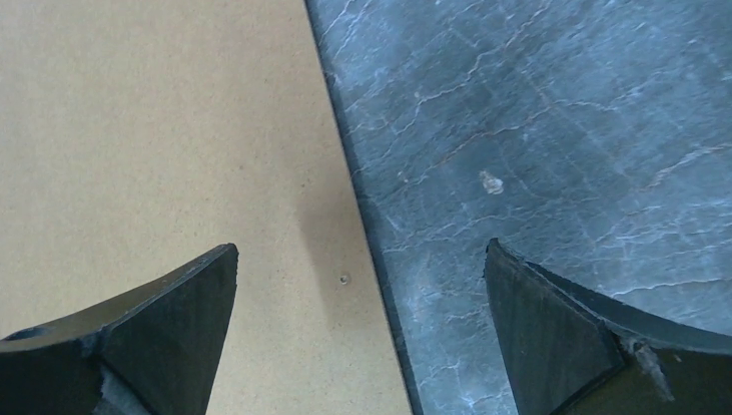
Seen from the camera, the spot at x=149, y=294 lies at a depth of 9.8 cm.
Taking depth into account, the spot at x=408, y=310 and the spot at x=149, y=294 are 10.4 cm apart.
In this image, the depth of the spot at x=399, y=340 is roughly 17.6 cm.
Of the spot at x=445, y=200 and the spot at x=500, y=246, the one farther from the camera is the spot at x=445, y=200.
